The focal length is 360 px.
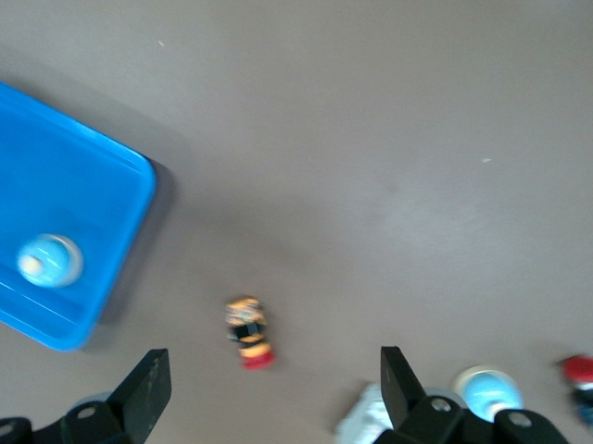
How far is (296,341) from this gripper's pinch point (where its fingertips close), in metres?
0.278

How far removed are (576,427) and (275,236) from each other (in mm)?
405

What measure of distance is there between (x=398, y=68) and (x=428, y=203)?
15.6 cm

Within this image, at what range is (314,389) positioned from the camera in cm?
43.1

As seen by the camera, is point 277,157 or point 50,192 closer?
point 277,157

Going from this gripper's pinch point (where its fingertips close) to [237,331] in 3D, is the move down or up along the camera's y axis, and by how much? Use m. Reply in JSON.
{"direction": "down", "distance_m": 0.063}

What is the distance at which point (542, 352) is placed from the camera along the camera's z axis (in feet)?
1.322

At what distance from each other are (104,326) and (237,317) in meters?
0.187

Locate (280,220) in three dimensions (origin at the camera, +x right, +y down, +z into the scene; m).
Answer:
(-0.022, -0.003, 0.424)

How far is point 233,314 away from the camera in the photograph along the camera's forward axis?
0.407 m

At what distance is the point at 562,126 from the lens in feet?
1.271

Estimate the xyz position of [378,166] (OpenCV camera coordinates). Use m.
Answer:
(0.091, -0.066, 0.409)

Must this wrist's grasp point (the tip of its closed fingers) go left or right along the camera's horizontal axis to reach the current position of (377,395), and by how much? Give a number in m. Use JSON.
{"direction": "right", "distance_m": 0.099}

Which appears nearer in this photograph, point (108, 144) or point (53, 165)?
point (108, 144)

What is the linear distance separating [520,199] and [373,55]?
9.03 inches

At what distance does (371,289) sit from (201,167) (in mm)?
247

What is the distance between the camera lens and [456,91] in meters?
0.396

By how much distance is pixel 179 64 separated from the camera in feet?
1.392

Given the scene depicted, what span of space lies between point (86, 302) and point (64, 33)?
33.4 centimetres

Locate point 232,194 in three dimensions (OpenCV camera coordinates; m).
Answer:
(-0.079, -0.034, 0.427)

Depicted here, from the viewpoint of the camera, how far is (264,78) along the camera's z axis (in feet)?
1.364

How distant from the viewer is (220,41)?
0.418 m

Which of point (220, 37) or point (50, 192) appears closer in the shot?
point (220, 37)

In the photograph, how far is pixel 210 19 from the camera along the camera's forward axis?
0.418 meters

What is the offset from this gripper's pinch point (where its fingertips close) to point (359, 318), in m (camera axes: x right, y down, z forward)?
(0.083, 0.052, 0.257)
